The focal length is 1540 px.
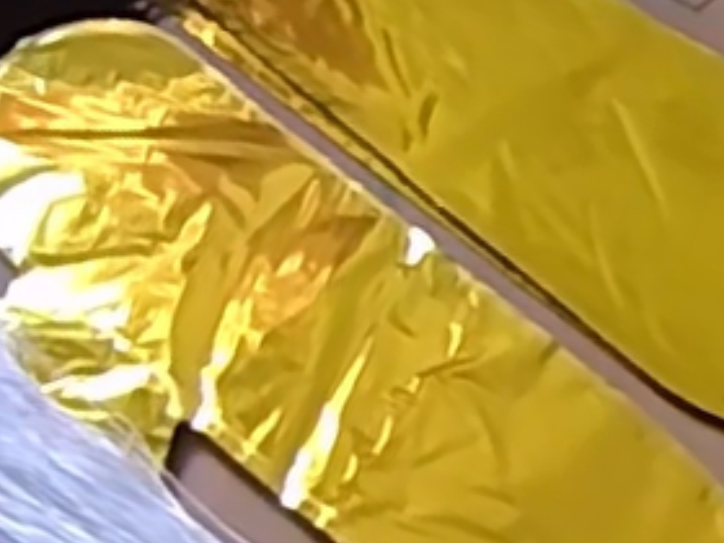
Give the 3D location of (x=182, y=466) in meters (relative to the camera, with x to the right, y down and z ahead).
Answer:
(-0.057, 0.061, 0.491)

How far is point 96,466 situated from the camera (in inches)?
18.49

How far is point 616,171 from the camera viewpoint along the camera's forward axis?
55.3 cm

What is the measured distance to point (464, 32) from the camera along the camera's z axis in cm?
60.8

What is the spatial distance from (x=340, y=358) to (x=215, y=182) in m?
0.089

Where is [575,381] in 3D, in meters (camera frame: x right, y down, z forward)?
(0.068, 0.034, 0.492)

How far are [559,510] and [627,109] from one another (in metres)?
0.175

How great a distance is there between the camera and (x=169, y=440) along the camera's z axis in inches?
19.49

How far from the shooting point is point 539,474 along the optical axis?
1.551 feet

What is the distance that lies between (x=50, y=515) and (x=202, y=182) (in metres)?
0.145

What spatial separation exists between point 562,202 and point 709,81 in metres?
0.086

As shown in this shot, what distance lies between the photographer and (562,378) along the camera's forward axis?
19.43 inches

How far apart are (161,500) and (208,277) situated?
0.097 metres

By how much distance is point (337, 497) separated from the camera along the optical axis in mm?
472

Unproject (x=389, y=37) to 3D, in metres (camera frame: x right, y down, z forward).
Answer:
(0.011, -0.093, 0.607)

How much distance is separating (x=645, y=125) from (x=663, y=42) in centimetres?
4.9

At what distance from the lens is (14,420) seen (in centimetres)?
48.3

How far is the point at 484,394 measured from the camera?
491 millimetres
